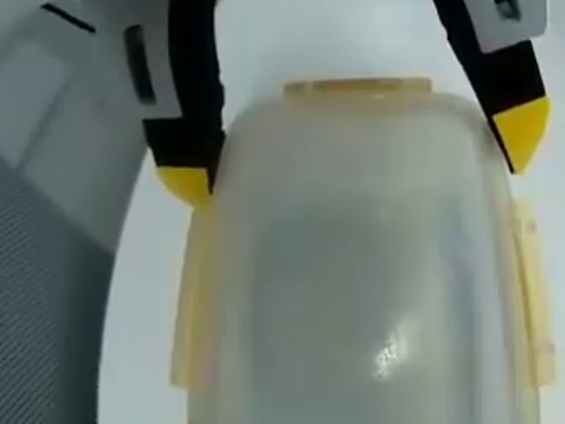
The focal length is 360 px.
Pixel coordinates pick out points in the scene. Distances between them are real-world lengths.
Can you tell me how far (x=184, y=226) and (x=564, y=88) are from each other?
0.295 m

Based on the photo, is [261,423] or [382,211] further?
[382,211]

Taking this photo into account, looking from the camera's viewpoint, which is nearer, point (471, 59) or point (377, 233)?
point (471, 59)

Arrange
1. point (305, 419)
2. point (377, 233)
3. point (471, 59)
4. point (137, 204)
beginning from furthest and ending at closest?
point (137, 204), point (377, 233), point (305, 419), point (471, 59)

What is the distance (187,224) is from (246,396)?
0.114m

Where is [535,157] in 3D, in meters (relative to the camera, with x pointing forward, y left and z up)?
(0.181, -0.154, 0.041)

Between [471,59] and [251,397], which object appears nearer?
[471,59]

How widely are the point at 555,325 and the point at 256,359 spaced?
0.478 ft

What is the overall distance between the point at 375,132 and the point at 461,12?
0.323 ft

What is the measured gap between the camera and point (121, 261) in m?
0.210

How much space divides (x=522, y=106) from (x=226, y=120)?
0.643 ft

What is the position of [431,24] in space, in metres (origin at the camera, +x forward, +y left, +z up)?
(0.264, -0.118, 0.171)

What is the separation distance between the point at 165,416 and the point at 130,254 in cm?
9.9

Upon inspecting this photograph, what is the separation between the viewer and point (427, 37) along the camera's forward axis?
0.254 meters

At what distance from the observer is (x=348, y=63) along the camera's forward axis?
0.251 metres

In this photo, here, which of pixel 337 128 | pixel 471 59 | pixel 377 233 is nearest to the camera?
pixel 471 59

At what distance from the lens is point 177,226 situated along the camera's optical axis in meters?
0.211

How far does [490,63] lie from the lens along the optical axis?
0.077 meters

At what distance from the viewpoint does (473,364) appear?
4.46 inches

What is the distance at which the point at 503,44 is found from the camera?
0.236ft

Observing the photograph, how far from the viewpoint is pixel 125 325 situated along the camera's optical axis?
18.9cm

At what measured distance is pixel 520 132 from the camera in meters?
0.091

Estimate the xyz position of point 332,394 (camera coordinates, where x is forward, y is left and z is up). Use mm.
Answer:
(121, -17, -69)
